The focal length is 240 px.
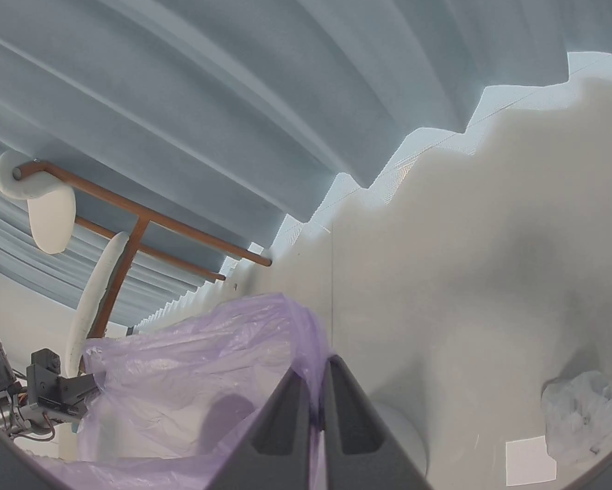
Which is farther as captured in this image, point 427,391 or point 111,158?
point 111,158

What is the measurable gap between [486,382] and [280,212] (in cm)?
60.5

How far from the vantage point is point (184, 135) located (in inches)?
16.65

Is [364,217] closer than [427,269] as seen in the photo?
No

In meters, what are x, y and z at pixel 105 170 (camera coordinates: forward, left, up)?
(0.467, 0.485, 0.174)

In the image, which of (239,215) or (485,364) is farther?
(239,215)

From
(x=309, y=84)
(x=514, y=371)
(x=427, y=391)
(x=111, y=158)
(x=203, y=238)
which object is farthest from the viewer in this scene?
(x=203, y=238)

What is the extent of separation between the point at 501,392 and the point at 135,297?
1839 millimetres

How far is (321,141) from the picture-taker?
0.418 metres

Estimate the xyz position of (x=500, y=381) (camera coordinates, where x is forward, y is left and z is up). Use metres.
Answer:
(0.219, -0.239, -0.173)

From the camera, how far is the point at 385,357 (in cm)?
35.7

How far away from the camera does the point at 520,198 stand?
0.268 m

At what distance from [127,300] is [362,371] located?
6.144 ft

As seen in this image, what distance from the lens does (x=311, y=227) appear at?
0.636 m

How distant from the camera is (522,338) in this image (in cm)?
21.8

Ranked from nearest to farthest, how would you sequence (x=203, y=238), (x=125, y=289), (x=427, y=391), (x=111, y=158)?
(x=427, y=391) < (x=111, y=158) < (x=203, y=238) < (x=125, y=289)

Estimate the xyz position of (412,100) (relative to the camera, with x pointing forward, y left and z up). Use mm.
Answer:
(375, -194, 267)

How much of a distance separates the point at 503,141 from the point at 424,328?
1.123 feet

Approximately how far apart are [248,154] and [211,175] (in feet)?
0.448

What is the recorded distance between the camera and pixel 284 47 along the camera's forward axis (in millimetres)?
301

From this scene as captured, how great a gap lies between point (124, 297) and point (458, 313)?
1937mm

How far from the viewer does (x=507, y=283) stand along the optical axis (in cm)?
25.3

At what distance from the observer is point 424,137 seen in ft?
1.431
